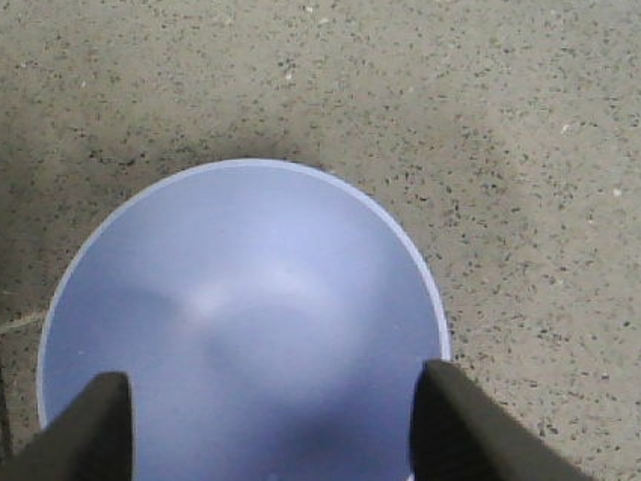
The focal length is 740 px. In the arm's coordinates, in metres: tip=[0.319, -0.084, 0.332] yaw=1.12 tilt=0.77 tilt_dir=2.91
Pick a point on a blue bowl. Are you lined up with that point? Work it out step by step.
Blue bowl: at (266, 306)
Going straight down, the gripper lands at: (376, 475)
Gap right in the image ≈ -0.047 m
Gap up in the image ≈ 0.076 m
Image right, in the arm's axes = (cos(yaw), sin(yaw)) = (cos(1.12), sin(1.12)) = (0.436, 0.900)
Image up, in the arm's axes = (-sin(yaw), cos(yaw)) = (-0.900, 0.436)
Move = gap right * image right + gap up * image up = -0.047 * (0.436, 0.900) + 0.076 * (-0.900, 0.436) = (-0.089, -0.009) m
New position = tip + move = (0.319, -0.084) + (-0.089, -0.009) = (0.230, -0.093) m
Length of the move = sqrt((-0.089)^2 + (-0.009)^2) = 0.089 m
Lined up (within 0.02 m)? 0.089 >= 0.02, so no
